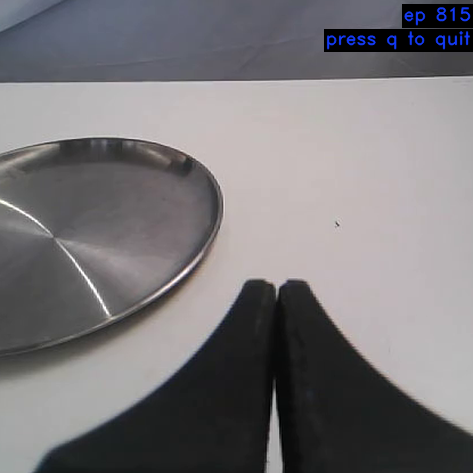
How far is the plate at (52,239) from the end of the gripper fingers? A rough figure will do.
33 cm
